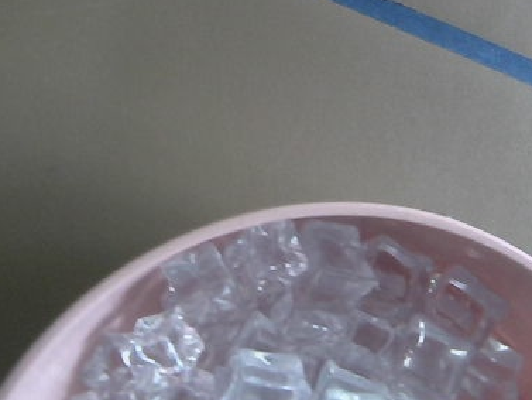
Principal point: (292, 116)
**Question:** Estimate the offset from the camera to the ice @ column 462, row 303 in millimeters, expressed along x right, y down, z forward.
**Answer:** (58, 64, 224)

